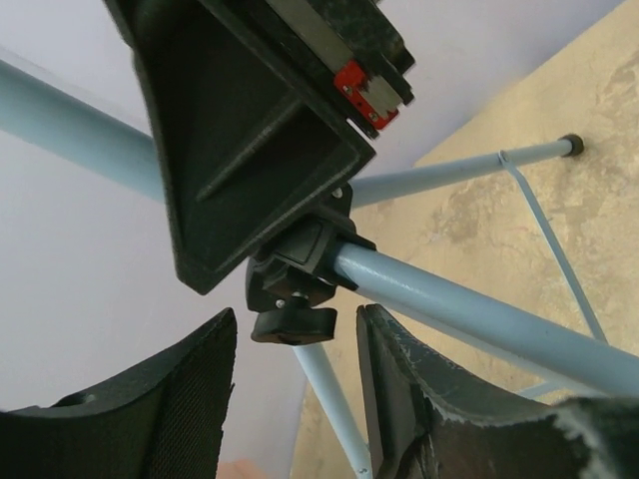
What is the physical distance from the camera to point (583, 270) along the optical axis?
323 millimetres

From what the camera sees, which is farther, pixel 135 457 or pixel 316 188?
pixel 316 188

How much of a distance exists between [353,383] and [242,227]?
1.399ft

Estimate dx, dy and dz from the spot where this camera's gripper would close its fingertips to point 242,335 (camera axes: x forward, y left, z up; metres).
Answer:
(0.489, 0.109, -0.116)

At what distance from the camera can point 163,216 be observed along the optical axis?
25.69 inches

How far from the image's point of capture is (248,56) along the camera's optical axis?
0.11 metres

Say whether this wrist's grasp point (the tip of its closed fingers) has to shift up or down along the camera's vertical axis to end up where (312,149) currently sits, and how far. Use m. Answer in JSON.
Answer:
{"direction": "up", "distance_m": 0.052}

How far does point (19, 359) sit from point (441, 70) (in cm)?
61.0

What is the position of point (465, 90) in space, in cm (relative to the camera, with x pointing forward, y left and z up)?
(55.1, -18.9, 19.3)

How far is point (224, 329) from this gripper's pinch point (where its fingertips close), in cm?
3.2

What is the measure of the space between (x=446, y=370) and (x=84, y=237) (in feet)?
1.98

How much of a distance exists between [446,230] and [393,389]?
42.5cm

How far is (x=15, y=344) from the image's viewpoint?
49.3cm

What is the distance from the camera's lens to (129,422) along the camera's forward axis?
0.203 ft

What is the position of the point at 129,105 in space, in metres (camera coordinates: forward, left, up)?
(0.676, 0.298, 0.211)

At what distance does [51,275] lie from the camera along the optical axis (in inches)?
21.33

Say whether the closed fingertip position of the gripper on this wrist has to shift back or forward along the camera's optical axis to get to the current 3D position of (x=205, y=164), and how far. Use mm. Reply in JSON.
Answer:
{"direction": "back", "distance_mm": 23}

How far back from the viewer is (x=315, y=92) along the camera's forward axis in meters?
0.10

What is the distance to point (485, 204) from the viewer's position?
453mm

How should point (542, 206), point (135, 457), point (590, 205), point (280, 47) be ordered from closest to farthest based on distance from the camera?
point (135, 457) → point (280, 47) → point (590, 205) → point (542, 206)

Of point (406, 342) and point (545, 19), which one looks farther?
point (545, 19)

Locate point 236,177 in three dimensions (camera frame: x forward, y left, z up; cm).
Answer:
(12.7, 2.4, 1.8)

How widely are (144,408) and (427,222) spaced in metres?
0.49

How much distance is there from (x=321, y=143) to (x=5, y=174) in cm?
60.9

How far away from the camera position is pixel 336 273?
135mm

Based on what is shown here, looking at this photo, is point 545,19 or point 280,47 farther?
point 545,19

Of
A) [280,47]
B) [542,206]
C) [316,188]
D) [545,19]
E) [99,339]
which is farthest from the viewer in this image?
[99,339]
